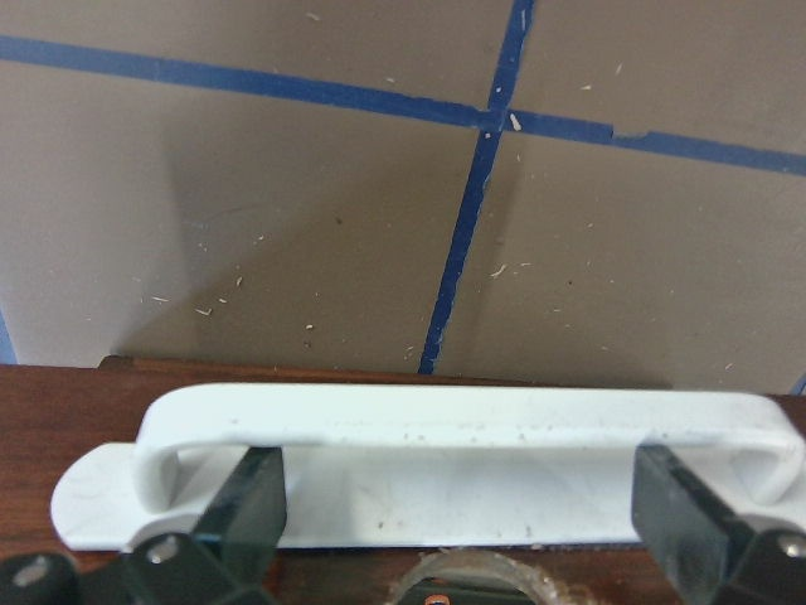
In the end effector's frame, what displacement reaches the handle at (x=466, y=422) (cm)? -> Right by 0.1 centimetres, up by 1.5 centimetres, back by 2.0 centimetres.
